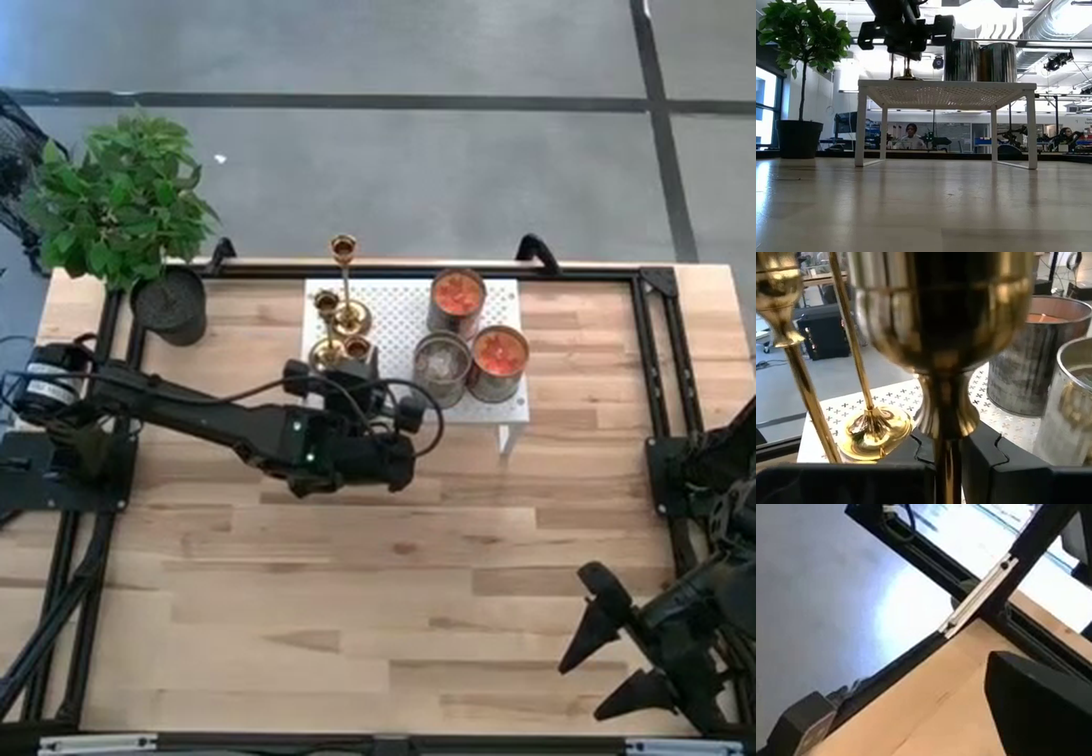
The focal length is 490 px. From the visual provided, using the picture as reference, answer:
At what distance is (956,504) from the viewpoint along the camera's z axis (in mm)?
3834

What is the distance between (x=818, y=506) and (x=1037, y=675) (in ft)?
9.15

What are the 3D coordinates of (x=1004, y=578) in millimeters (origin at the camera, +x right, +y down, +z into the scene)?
(108, -74, 719)

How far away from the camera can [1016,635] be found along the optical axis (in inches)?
30.16

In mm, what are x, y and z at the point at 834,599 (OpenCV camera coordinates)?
(-394, -134, 2114)

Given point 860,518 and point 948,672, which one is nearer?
point 948,672

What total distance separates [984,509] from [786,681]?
2.83m

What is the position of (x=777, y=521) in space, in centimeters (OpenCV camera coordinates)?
(-73.9, -55.2, 235.8)

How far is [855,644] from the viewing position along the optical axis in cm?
196.2

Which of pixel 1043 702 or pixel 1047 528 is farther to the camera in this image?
pixel 1047 528

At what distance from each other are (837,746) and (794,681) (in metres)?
1.25

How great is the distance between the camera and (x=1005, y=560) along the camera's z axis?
72.3cm

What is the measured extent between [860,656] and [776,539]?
2.512 feet

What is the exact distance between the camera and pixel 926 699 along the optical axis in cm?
56.5

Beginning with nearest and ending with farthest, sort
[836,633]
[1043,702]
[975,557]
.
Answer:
[1043,702] < [836,633] < [975,557]

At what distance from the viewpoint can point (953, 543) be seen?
319.7 cm

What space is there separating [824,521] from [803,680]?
1230mm

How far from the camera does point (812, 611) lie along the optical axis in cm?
196.6

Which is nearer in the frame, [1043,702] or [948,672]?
[1043,702]

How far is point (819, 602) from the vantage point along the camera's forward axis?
2040 millimetres

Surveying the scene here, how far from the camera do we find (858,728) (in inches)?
18.87

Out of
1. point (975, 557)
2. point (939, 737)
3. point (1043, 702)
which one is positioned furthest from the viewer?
point (975, 557)

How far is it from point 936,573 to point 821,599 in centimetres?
135.8
